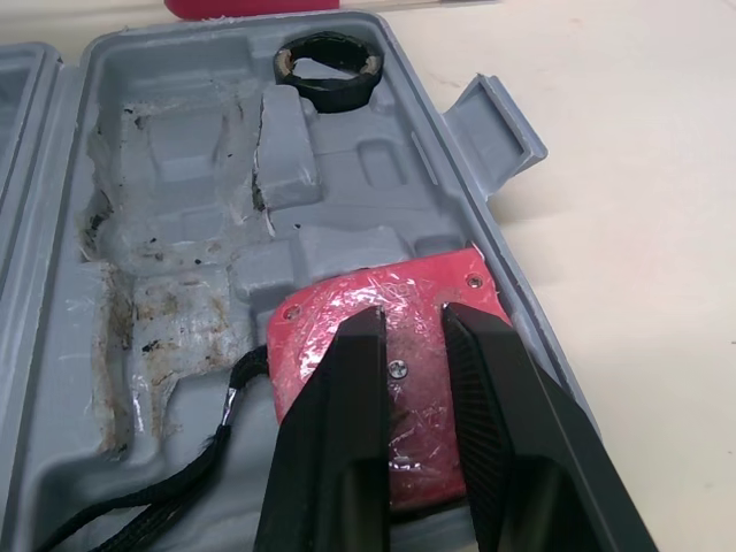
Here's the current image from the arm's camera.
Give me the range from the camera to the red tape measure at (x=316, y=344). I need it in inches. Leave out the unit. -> 4.0
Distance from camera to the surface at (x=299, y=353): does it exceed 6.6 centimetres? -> yes
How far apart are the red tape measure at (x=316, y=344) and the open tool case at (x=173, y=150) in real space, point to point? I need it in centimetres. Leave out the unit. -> 12.5
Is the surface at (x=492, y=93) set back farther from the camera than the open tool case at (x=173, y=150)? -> no
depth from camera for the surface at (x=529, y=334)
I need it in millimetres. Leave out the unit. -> 116
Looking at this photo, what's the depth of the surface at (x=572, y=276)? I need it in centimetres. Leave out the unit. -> 16.3
